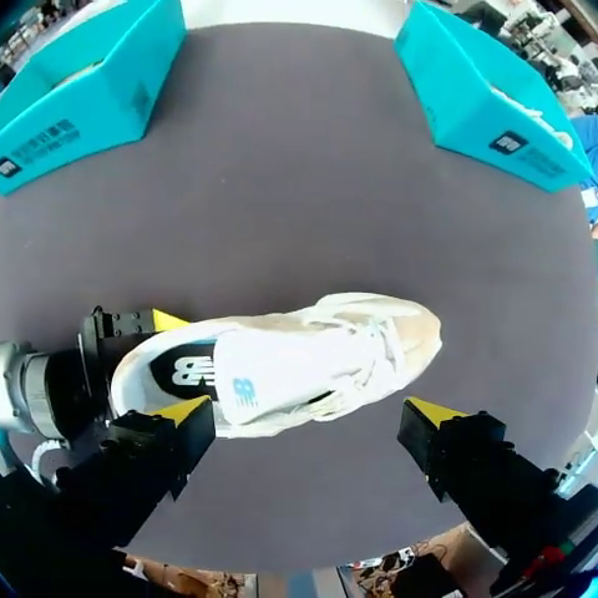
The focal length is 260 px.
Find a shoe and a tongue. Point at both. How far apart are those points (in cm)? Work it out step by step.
Shoe: at (319, 354), depth ≈ 18.0 cm
Tongue: at (267, 389), depth ≈ 17.0 cm
Difference in the image plane ≈ 4.2 cm
Depth difference = 18.0 - 17.0 = 1.0 cm
Total distance = √(difference in the image plane² + depth difference²) = √(4.2² + 1.0²) = 4.3 cm
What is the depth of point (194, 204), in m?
0.252
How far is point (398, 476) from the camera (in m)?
0.275
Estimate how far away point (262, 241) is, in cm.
26.2
